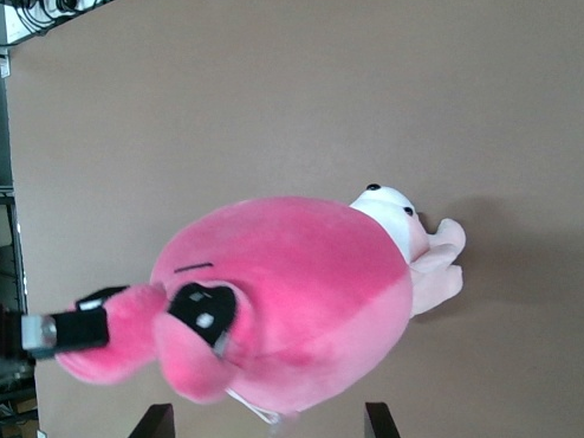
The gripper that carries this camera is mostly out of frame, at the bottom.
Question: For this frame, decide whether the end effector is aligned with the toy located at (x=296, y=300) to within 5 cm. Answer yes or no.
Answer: Yes

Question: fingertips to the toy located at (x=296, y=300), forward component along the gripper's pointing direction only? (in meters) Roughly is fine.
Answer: Still 0.08 m.

